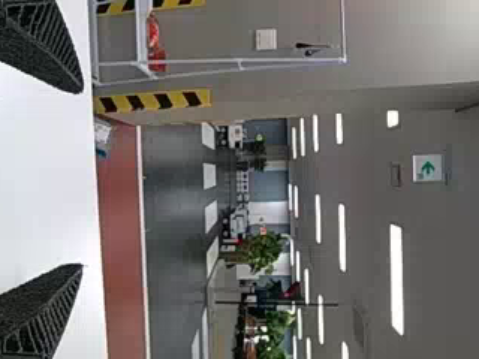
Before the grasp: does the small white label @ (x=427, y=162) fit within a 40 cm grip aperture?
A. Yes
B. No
A.
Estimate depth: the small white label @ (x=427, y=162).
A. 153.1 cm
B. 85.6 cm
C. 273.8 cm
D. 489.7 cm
C.
